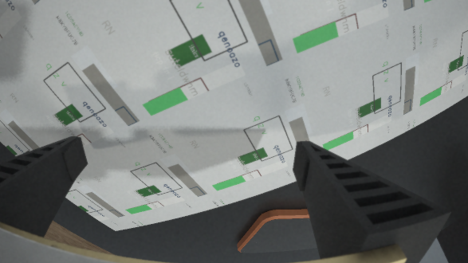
To grasp the sheet of paper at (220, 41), the jaws have to slide right.
The phone sits 12.1 centimetres from the gripper's fingertips.
The horizontal offset in the image from the tool tip to the spot at (413, 42) is 10.7 centimetres right.
In the pointing direction, the distance still to close between the jaws and the spot at (413, 42) is 1.0 centimetres.
Looking through the wrist camera, the vertical separation between the gripper's forward line and the sheet of paper is 4.7 centimetres up.
To grasp the spot at (241, 144), the jaws have to slide right.
